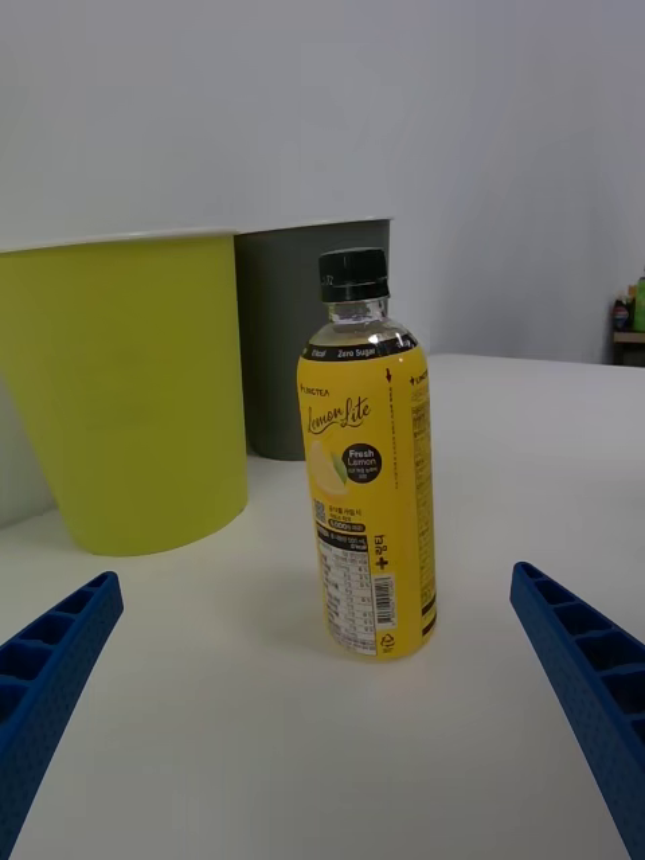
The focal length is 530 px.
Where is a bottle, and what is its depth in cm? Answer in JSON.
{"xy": [363, 395], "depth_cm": 22.9}
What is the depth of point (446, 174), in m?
0.89
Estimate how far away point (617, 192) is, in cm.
147.7
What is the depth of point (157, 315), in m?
0.35
